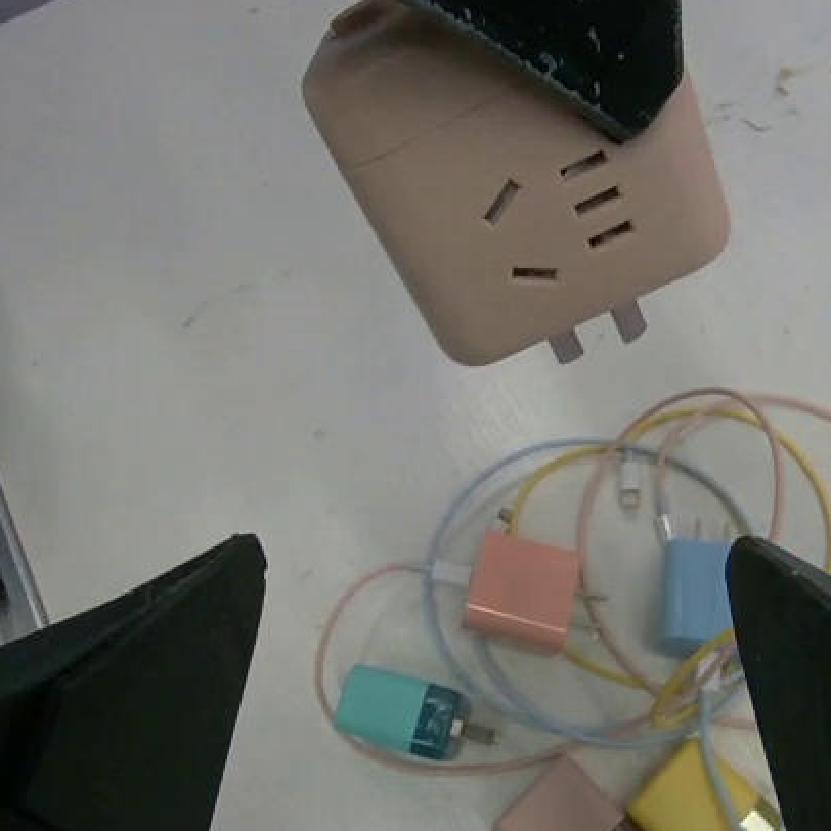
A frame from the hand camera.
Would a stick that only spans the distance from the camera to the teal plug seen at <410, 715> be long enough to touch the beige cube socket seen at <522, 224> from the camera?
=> yes
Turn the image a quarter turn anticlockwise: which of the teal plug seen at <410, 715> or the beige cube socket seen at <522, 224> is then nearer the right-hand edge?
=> the teal plug
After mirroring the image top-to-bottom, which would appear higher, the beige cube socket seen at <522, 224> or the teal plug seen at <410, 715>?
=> the teal plug
